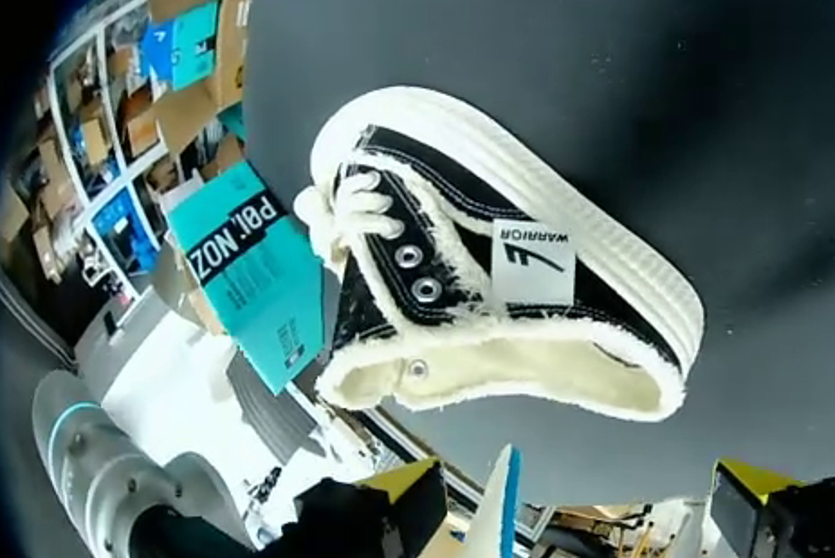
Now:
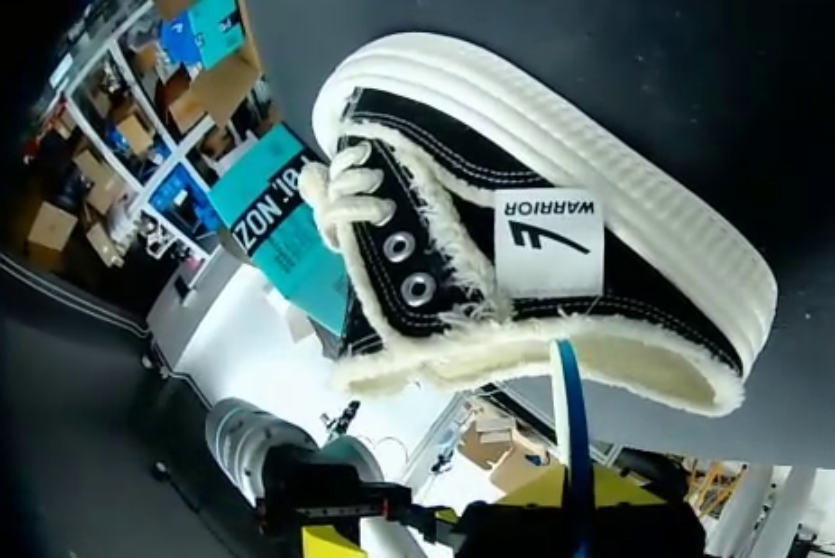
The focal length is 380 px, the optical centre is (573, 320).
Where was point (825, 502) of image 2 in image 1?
out of view
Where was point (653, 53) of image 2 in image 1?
[617, 127]
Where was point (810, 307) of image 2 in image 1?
[731, 324]
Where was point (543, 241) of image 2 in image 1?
[530, 260]
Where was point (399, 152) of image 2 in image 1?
[408, 183]
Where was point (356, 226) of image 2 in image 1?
[368, 237]
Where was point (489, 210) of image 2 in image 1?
[484, 236]
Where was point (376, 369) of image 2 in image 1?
[385, 354]
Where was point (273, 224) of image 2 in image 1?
[228, 258]
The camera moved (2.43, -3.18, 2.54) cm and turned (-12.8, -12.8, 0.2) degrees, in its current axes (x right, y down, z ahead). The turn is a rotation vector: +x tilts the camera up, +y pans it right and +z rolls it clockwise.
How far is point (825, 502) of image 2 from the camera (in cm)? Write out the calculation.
Same point in image 1: out of view, so can't triangulate
Estimated depth ≈ 203.0 cm
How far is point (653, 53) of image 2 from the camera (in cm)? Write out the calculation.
Same point in image 1: (617, 127)
Lens distortion: too large to triangulate
Estimated depth ≈ 9.2 cm
